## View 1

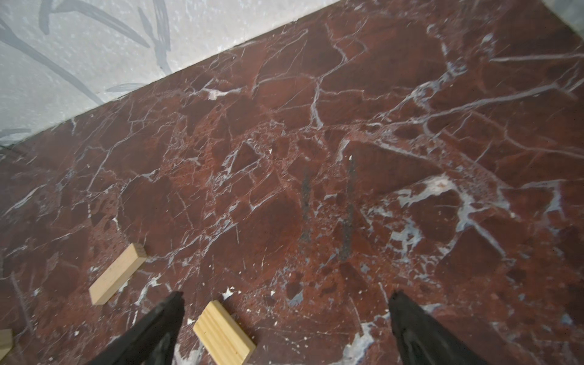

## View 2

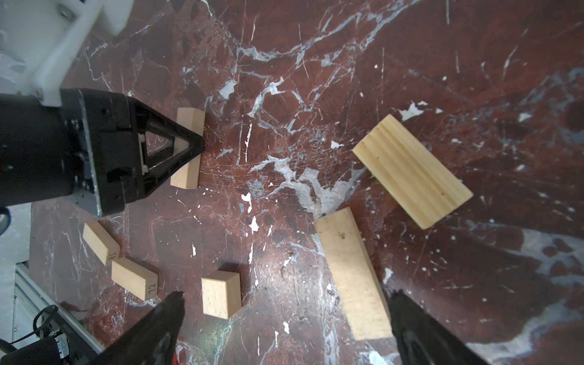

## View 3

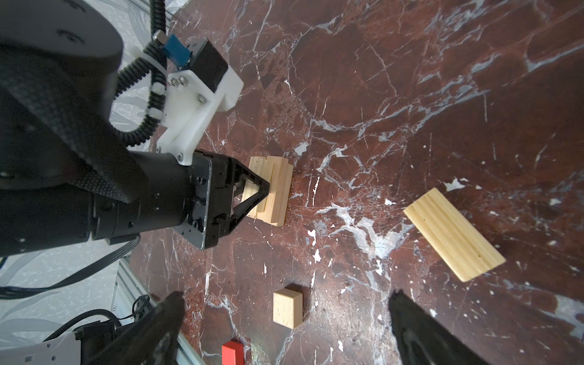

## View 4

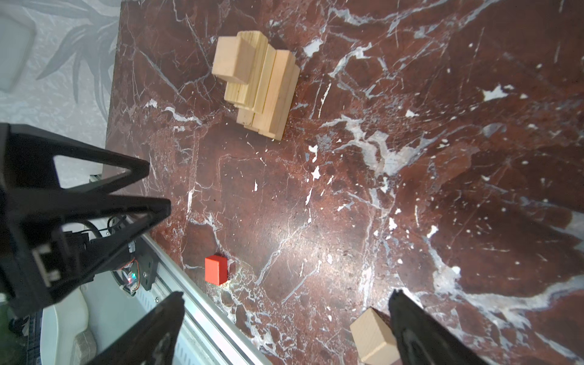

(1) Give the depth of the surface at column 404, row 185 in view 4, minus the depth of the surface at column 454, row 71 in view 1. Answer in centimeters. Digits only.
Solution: -6.5
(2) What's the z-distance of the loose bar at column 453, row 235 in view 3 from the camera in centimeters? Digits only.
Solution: 15.3
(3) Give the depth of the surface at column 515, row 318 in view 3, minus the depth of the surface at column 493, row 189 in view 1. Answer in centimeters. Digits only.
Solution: -4.5
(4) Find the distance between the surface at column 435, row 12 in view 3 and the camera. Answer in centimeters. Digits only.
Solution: 18.8
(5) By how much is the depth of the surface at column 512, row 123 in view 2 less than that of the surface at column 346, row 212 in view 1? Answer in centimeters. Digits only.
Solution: 10.6
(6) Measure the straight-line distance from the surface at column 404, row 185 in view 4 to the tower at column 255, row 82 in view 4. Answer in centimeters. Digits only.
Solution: 16.0
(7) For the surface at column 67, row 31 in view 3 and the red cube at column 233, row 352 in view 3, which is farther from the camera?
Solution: red cube at column 233, row 352 in view 3
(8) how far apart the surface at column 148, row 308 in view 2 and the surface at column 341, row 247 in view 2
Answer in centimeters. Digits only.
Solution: 26.1
